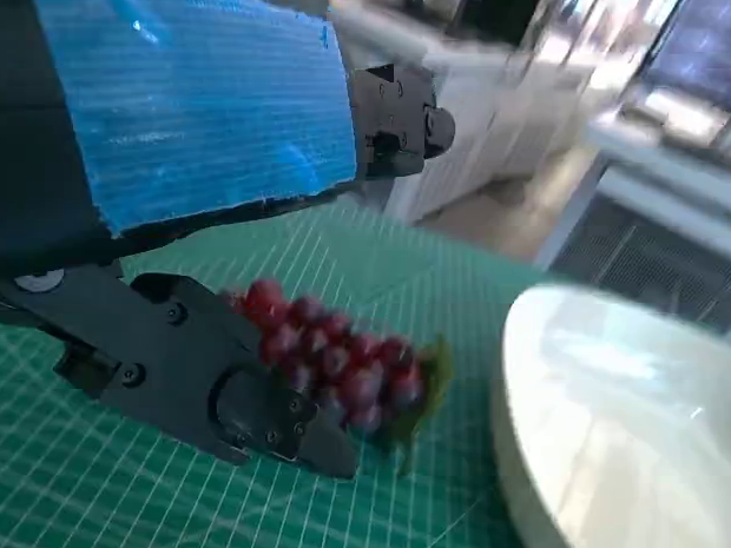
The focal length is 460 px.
**How far does the grapes lie from the point of view of this shot? In inches, please.**
8.4

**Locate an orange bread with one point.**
Not visible.

**Which is the more distant of the spot at column 603, row 249 and the spot at column 471, row 529?**
spot at column 603, row 249

